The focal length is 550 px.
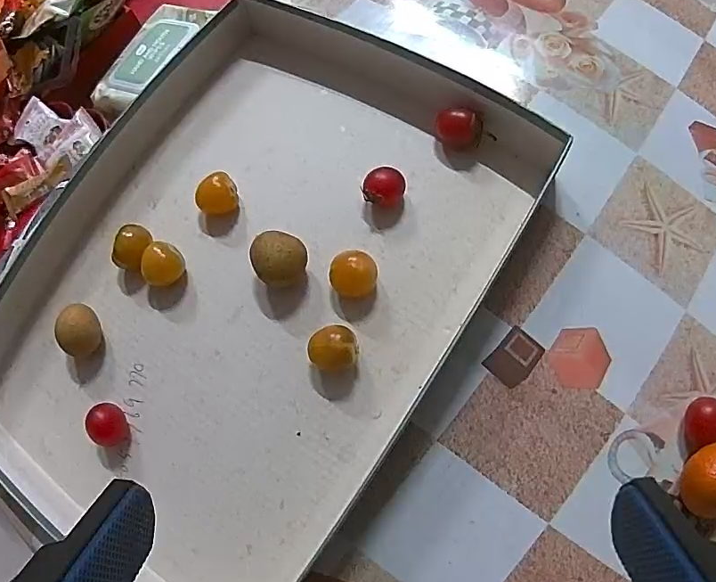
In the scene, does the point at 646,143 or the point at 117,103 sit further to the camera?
the point at 117,103

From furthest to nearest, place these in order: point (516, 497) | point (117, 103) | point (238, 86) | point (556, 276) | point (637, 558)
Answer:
point (117, 103) → point (238, 86) → point (556, 276) → point (516, 497) → point (637, 558)

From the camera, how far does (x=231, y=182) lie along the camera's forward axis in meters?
0.271

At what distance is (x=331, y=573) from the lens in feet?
0.749

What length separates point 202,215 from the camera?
28.0 cm

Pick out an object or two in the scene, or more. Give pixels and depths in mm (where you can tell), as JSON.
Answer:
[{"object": "tray", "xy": [538, 184]}, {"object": "bench", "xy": [707, 95], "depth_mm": 280}]

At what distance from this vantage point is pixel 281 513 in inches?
9.17

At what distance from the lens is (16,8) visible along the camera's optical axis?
0.510m

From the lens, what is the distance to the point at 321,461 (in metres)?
0.239

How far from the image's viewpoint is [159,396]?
25.2 centimetres

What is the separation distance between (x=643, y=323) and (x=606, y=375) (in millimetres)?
34

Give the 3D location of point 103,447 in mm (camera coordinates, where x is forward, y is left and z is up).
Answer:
(247, 129, -77)

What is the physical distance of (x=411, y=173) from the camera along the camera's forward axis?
0.278 m

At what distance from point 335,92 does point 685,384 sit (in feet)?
0.802

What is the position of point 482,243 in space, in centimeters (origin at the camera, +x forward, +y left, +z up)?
(26.4, -6.1, 2.3)

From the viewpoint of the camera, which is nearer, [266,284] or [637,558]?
[637,558]

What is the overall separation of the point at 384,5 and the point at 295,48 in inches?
2.59

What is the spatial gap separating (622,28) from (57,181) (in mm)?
506
